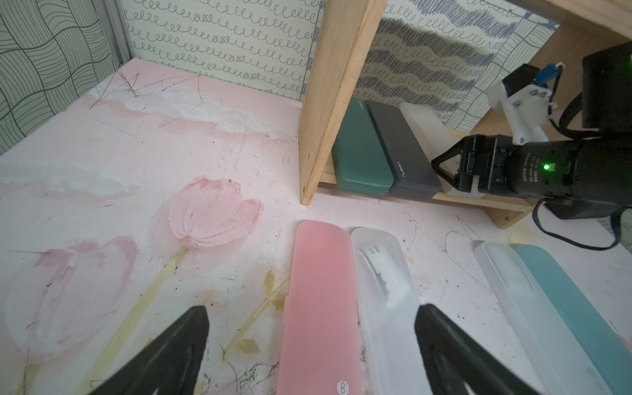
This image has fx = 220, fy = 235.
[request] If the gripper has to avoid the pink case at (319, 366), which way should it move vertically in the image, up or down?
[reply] up
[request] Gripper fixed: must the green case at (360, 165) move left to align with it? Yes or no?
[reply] yes
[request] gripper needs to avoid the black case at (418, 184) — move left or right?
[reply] left
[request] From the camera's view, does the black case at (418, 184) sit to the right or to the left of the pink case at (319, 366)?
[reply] right
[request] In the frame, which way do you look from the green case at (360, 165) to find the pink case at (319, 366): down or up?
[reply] down
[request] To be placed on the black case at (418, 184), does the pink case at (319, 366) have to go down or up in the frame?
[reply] up
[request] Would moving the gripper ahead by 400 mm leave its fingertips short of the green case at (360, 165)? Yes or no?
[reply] no
